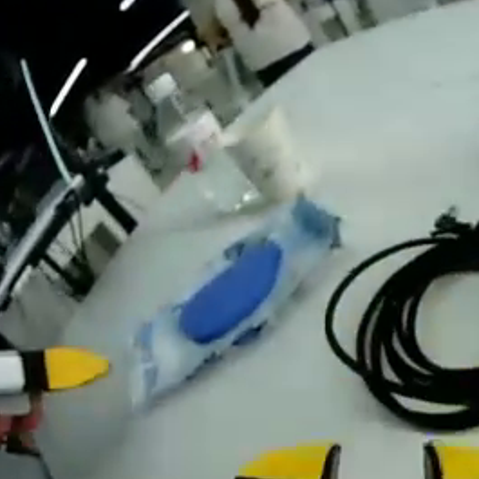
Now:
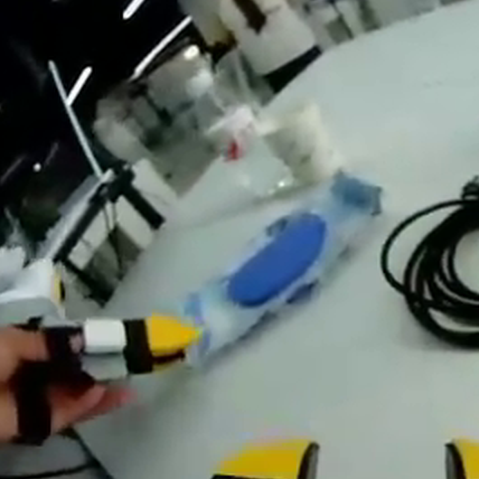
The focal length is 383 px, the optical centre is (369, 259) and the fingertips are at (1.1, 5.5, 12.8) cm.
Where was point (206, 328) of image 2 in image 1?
[155, 363]
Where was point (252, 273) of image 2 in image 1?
[204, 304]
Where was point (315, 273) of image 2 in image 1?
[264, 314]
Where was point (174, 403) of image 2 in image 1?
[124, 439]
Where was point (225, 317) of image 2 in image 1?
[174, 352]
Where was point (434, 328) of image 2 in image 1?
[389, 403]
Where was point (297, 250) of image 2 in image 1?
[251, 281]
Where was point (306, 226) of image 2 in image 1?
[263, 254]
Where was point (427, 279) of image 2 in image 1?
[384, 340]
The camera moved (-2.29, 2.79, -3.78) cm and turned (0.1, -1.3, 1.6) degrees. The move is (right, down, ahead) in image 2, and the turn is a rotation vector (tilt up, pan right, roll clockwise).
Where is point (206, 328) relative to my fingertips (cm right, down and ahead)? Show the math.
Match in image 1: (155, 363)
Lens distortion: too large to triangulate
Estimated depth ≈ 30.5 cm
Right of the camera ≈ -14.0 cm
Down from the camera ≈ 5.9 cm
Offset = (right, down, depth) − fingertips = (-14.0, 5.9, 30.5) − (1.1, 5.5, 12.8) = (-15.1, 0.4, 17.7) cm
Is that point where the fingertips would close? no
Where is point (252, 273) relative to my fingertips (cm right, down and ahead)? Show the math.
Match in image 1: (204, 304)
Lens distortion: too large to triangulate
Estimated depth ≈ 33.4 cm
Right of the camera ≈ -10.6 cm
Down from the camera ≈ 1.3 cm
Offset = (right, down, depth) − fingertips = (-10.6, 1.3, 33.4) − (1.1, 5.5, 12.8) = (-11.7, -4.2, 20.6) cm
Is that point where the fingertips would close? no
